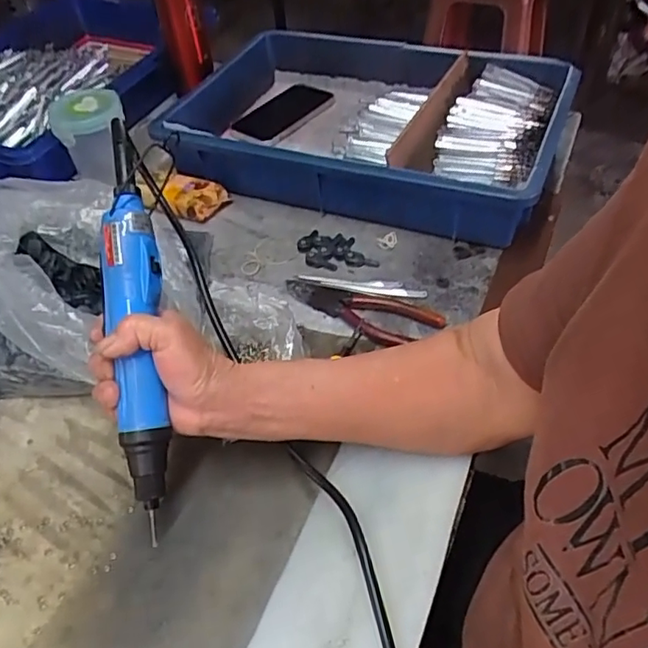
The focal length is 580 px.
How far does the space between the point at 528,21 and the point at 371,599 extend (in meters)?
1.39

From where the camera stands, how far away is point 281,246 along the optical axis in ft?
1.99

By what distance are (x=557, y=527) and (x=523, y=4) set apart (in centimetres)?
137.1

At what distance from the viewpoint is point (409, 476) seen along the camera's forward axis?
1.354 feet

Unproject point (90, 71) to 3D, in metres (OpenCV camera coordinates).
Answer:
(-0.289, -0.312, 0.723)

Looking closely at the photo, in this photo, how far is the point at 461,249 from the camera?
57.4cm

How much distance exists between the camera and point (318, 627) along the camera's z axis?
35.3 cm

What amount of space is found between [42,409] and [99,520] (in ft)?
0.41

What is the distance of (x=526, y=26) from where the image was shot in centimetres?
135.8

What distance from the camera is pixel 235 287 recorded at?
571mm

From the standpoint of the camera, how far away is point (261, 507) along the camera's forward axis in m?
0.42

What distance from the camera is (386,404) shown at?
0.39 metres

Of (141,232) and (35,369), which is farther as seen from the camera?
(35,369)

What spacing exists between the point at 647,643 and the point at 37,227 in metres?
0.53

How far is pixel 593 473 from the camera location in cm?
27.0

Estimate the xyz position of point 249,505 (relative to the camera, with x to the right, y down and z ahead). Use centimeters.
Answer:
(-5.4, 13.1, 42.3)

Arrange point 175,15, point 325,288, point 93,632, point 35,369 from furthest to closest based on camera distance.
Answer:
1. point 175,15
2. point 325,288
3. point 35,369
4. point 93,632

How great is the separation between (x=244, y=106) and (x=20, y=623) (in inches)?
23.88

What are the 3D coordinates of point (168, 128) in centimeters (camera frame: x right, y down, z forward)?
(-16.8, -21.1, 63.1)

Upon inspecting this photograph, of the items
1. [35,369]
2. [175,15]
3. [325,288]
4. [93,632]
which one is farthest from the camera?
[175,15]

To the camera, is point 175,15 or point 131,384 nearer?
point 131,384

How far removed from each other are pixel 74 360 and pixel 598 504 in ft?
1.24

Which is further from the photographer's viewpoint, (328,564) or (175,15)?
(175,15)
